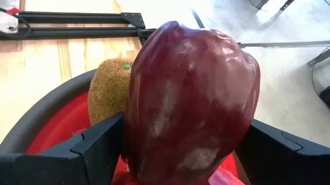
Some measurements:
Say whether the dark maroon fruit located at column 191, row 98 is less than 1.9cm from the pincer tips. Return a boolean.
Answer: false
